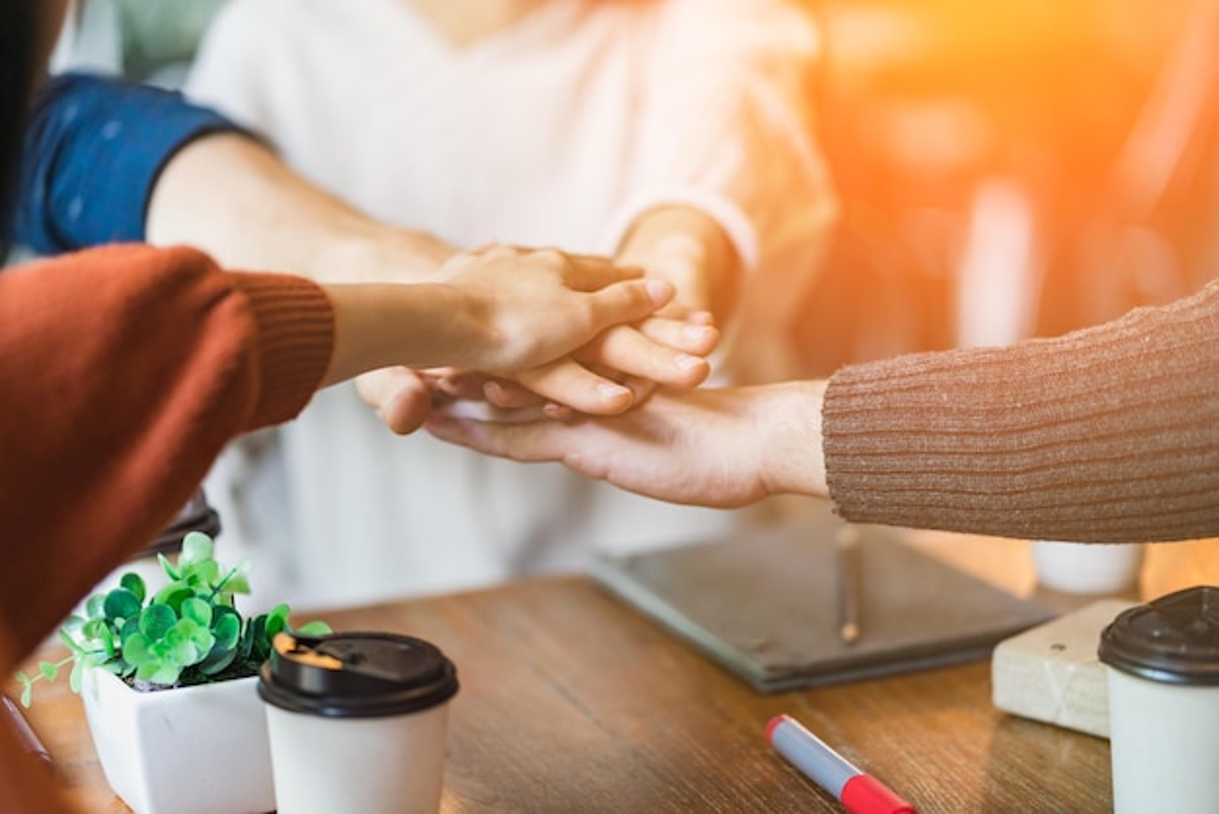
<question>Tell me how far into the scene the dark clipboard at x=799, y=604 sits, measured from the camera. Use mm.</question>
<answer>1391 mm.</answer>
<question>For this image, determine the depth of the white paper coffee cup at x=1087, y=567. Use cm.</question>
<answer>141.4 cm.</answer>
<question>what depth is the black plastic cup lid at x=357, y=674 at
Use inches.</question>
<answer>40.7 in.</answer>
